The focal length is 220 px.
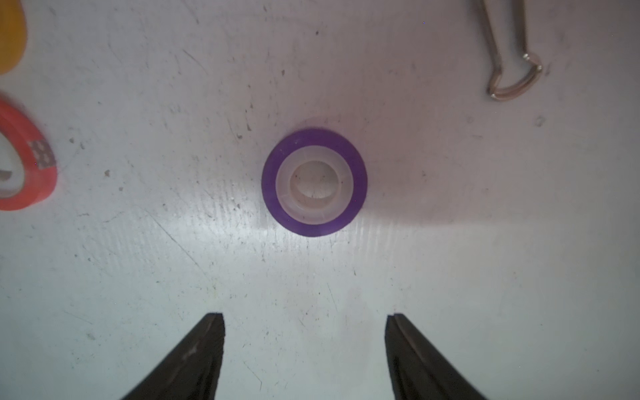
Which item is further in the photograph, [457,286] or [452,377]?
[457,286]

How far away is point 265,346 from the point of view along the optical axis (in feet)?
0.563

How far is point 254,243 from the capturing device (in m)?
0.137

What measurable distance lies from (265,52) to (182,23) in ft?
0.120

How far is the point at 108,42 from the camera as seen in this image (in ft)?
0.325

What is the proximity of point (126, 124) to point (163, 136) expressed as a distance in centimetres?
1.8

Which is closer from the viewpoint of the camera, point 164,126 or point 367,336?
point 164,126

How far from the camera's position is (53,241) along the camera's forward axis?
13.6 cm

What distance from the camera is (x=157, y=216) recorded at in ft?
0.428

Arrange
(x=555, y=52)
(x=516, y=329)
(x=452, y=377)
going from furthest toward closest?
(x=516, y=329), (x=555, y=52), (x=452, y=377)

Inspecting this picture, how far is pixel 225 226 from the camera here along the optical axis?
0.436 feet

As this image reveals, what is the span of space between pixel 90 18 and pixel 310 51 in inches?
3.75

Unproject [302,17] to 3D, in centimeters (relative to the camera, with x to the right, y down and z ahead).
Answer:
(-0.4, -7.3, 9.7)

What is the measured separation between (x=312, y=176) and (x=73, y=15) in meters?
0.122

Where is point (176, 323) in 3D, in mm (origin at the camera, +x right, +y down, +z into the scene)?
(-98, 83, 162)

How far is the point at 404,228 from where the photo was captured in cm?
13.5

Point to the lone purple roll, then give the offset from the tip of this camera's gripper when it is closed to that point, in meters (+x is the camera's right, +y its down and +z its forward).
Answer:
(355,155), offset (0.021, -0.071, 0.017)

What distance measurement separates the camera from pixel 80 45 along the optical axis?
9.9 cm
